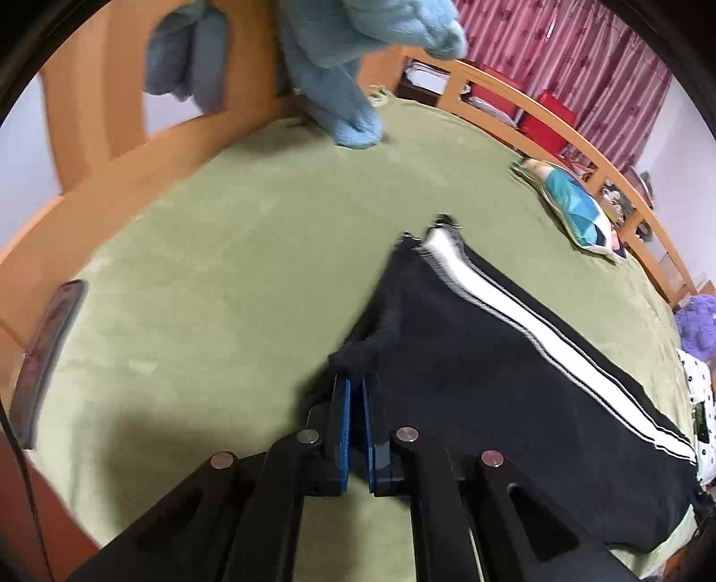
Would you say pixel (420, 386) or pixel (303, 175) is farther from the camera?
Pixel (303, 175), it's more distant.
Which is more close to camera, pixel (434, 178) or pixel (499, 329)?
Pixel (499, 329), by the look of it.
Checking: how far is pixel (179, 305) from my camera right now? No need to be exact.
That's 164 mm.
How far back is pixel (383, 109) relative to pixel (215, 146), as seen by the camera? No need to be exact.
Around 349 mm, I think.
